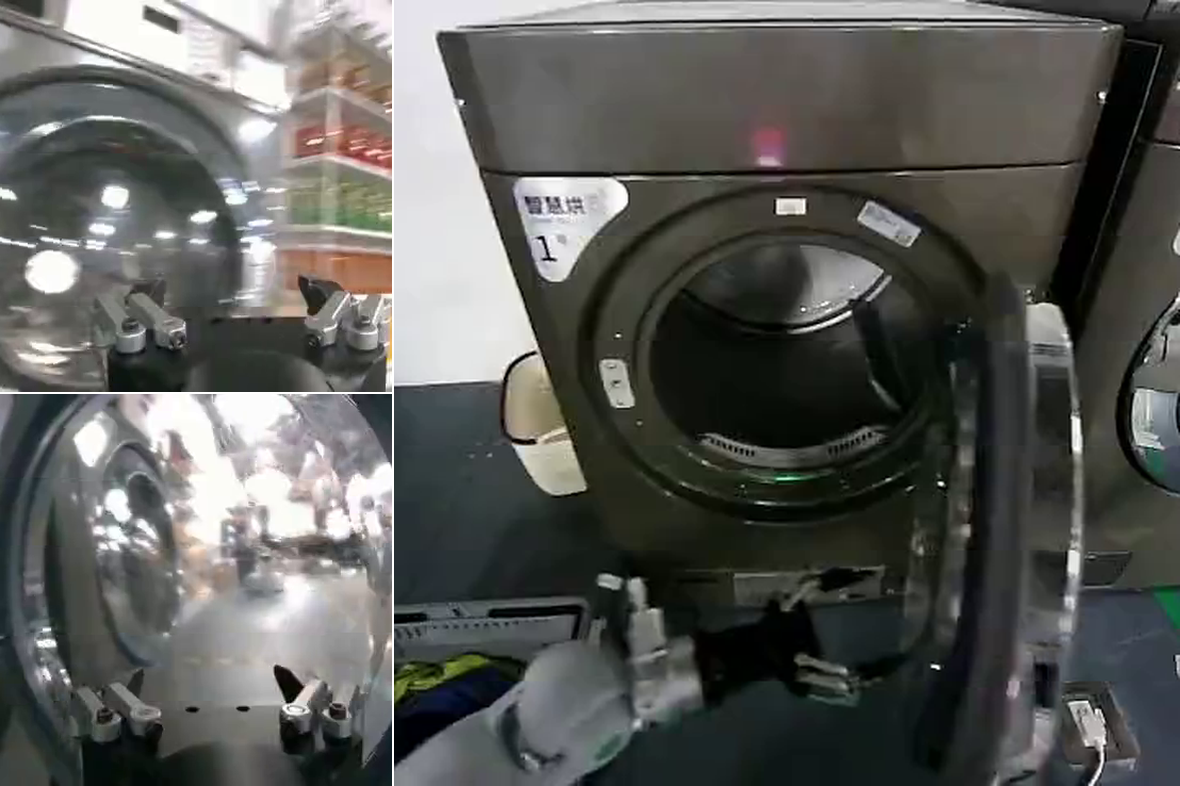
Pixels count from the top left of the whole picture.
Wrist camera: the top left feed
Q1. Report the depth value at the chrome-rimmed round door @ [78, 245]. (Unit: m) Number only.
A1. 0.570

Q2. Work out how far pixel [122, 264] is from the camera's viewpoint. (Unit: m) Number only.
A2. 0.599

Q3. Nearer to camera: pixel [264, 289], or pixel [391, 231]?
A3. pixel [264, 289]

